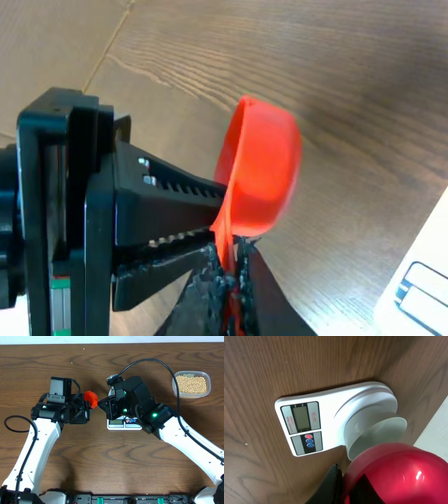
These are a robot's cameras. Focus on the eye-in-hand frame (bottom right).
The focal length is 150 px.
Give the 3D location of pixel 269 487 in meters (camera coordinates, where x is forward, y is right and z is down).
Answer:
(0.407, -0.172, 0.176)

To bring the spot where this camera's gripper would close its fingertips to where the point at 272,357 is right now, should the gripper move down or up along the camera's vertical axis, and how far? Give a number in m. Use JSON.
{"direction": "up", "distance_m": 0.107}

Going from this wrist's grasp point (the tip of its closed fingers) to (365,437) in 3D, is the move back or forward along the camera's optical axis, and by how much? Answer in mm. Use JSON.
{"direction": "forward", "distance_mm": 139}

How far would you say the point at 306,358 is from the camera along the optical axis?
198 millimetres

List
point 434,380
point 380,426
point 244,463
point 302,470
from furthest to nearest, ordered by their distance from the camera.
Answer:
point 302,470
point 434,380
point 244,463
point 380,426

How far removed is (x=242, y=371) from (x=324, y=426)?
148mm

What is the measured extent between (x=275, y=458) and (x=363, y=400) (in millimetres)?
219

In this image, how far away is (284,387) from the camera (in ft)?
0.713

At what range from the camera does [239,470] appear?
30.8 centimetres

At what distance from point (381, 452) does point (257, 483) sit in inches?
14.94

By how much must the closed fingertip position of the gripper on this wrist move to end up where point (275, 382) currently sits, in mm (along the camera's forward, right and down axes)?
(112, -85, -83)

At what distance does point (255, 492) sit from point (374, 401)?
0.371 meters

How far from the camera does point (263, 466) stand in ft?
1.083

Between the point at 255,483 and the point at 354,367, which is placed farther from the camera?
the point at 255,483

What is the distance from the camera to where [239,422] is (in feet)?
0.752

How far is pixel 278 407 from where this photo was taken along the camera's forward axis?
219 mm

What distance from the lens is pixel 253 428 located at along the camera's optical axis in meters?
0.247

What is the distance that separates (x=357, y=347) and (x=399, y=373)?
0.118 metres

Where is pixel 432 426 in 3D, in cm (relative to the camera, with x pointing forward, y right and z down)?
(51.5, 34.6, 2.4)

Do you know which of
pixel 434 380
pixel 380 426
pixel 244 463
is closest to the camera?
pixel 380 426

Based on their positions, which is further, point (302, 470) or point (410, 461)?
point (302, 470)

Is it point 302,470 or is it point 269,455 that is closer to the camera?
point 269,455

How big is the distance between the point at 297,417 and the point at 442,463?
0.201 m

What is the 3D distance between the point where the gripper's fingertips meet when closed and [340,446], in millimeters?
301

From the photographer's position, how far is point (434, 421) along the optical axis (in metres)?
0.504

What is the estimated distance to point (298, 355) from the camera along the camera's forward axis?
0.192m

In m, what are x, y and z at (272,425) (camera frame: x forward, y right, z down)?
(0.257, -0.104, 0.009)
